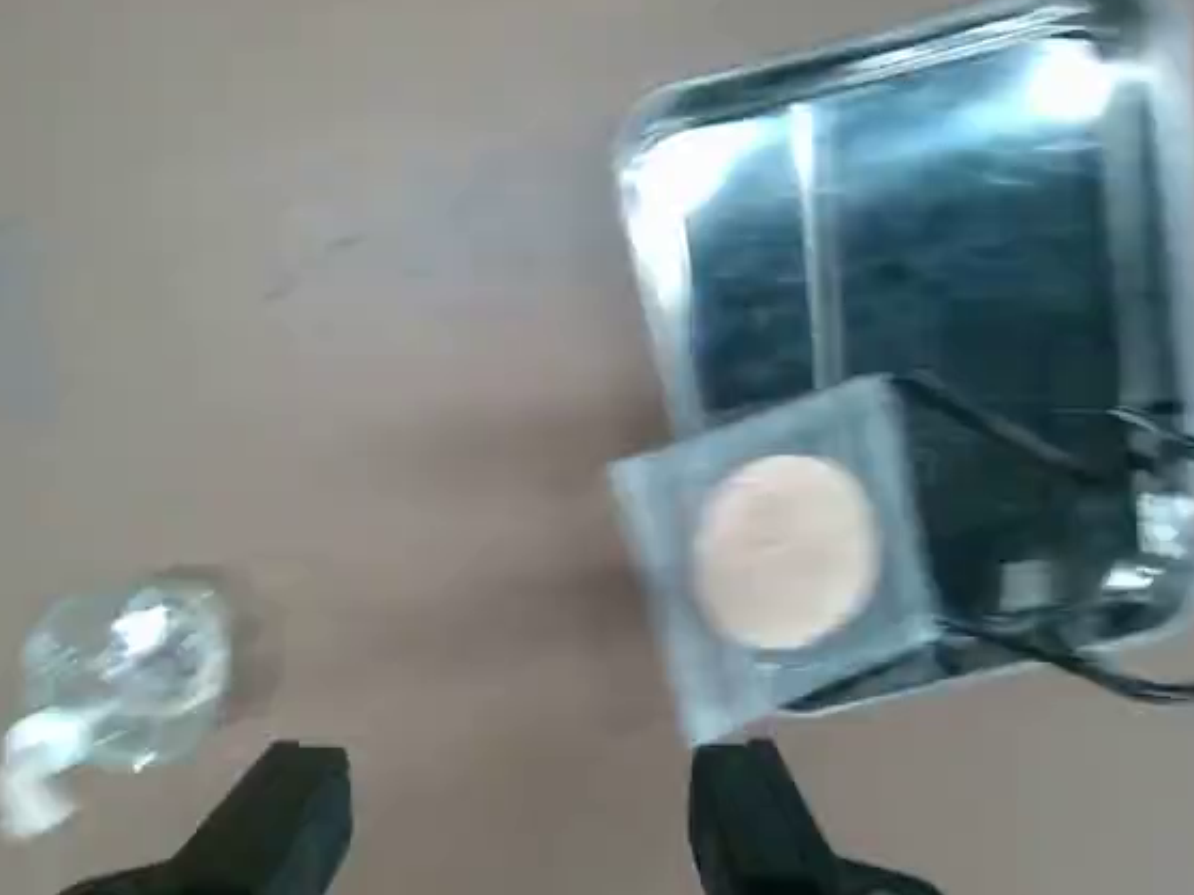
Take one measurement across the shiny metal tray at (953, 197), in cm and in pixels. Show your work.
True size: about 22.5 cm
Edge pixels: (633, 253), (1193, 212)
Size in pixels = sqrt((1193 - 633)^2 + (253 - 212)^2) = 561 px
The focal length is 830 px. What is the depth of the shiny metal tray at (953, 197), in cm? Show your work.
Depth = focal length * true size / size in pixels = 830 * 22.5 / 561 = 33.3 cm
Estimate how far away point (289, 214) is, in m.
0.33
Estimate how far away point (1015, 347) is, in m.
0.34
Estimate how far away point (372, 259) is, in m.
0.34
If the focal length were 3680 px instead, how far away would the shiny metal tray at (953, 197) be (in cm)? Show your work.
Depth = focal length * true size / size in pixels = 3680 * 22.5 / 561 = 147.6 cm
